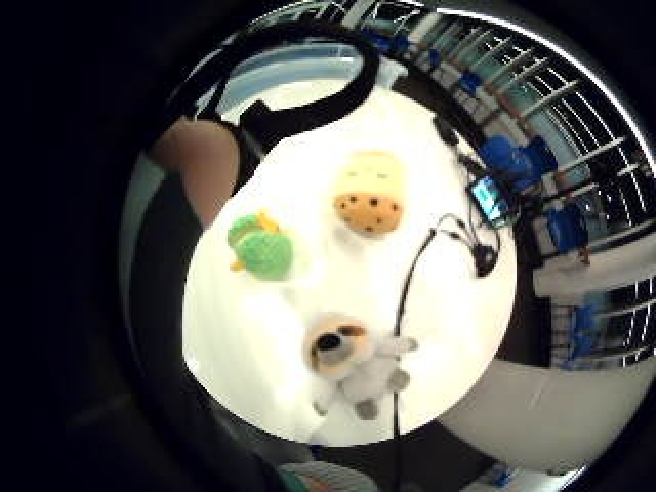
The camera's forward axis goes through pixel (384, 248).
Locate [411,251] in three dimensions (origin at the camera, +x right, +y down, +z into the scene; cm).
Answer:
(4.6, 0.6, 29.5)

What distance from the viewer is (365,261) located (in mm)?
253

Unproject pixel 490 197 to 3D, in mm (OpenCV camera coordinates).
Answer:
(279, -132, 372)

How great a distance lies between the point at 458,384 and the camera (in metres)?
0.248

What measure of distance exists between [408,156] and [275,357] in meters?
0.471

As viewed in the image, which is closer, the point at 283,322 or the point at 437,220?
the point at 283,322

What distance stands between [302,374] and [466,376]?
319mm

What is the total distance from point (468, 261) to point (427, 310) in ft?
0.519

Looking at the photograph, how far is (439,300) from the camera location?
0.292m

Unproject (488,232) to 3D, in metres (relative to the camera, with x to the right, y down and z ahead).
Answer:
(0.297, -0.044, 0.419)

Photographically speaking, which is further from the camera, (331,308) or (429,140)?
(429,140)

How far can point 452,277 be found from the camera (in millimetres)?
318

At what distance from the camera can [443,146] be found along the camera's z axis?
0.464 metres

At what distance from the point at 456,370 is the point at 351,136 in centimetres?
53.8

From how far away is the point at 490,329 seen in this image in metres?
0.324

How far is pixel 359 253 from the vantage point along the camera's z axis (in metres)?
0.252

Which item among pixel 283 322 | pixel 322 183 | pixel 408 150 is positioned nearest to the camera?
pixel 283 322

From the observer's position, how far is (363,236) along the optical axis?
10.30 inches

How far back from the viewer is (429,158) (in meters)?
0.403

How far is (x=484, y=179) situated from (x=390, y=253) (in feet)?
1.077

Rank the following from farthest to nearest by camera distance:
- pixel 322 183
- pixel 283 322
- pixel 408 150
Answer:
1. pixel 408 150
2. pixel 322 183
3. pixel 283 322

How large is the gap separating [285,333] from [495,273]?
1.546 ft

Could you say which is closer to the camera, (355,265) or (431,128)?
(355,265)
